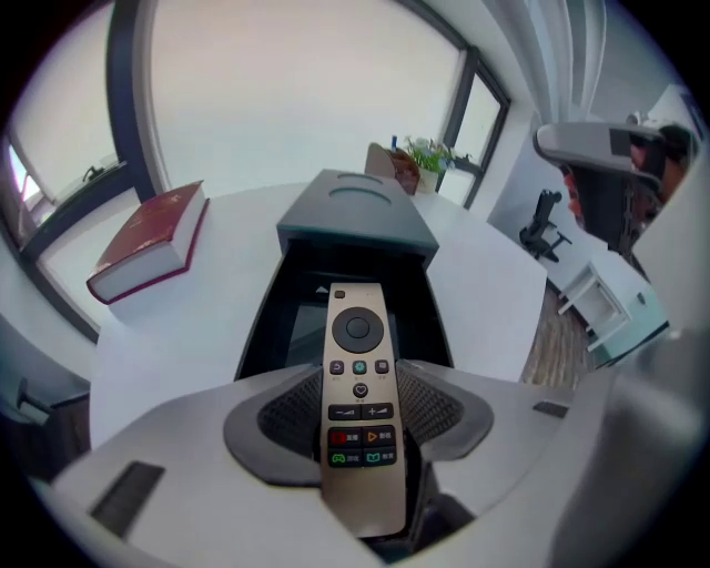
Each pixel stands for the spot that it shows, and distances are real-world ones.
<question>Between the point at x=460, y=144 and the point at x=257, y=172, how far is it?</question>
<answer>60.4 inches</answer>
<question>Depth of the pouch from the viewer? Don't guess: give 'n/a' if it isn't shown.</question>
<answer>n/a</answer>
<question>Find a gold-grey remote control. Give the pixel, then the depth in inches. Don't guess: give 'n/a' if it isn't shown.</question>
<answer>x=359, y=378, 3.7 inches</answer>
